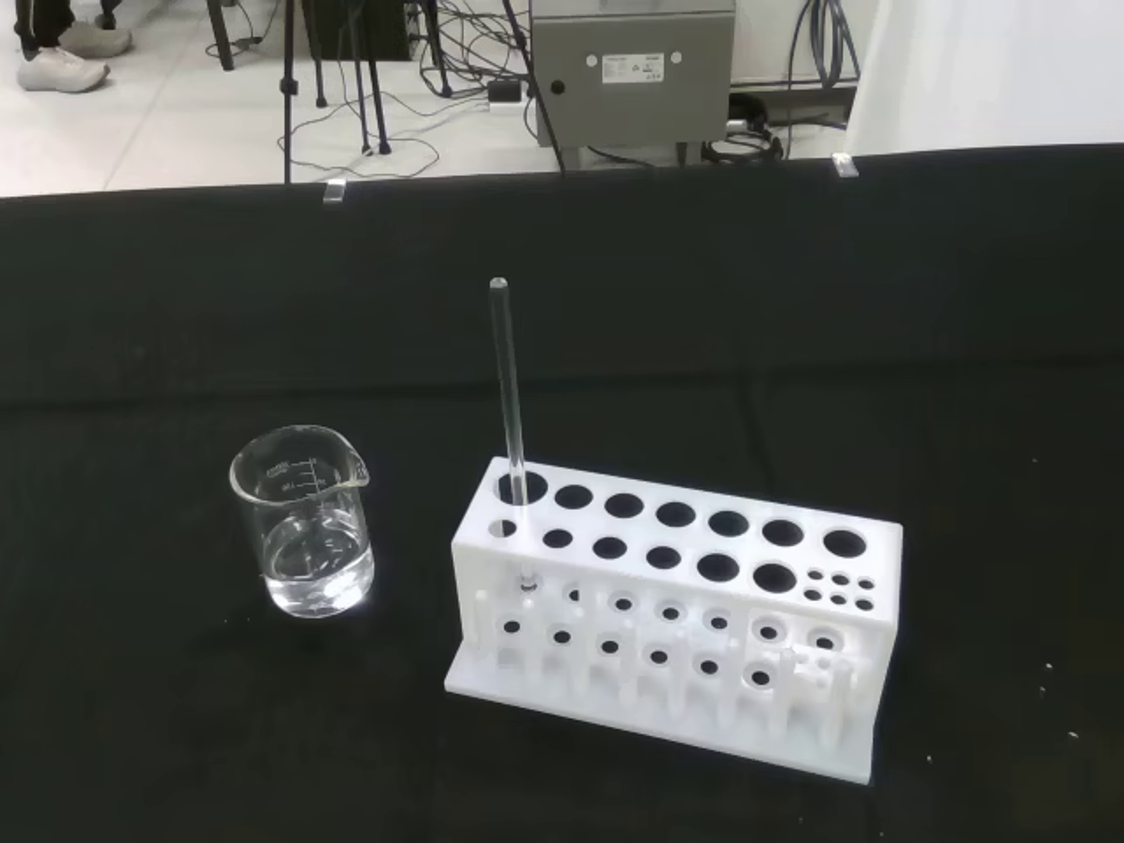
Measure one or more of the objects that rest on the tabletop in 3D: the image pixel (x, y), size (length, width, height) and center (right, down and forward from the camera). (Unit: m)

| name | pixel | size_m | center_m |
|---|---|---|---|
| white test tube rack | [761, 631] | [0.223, 0.095, 0.091] | [0.057, 0.103, 0.576] |
| glass beaker | [297, 487] | [0.069, 0.068, 0.100] | [-0.147, 0.060, 0.630] |

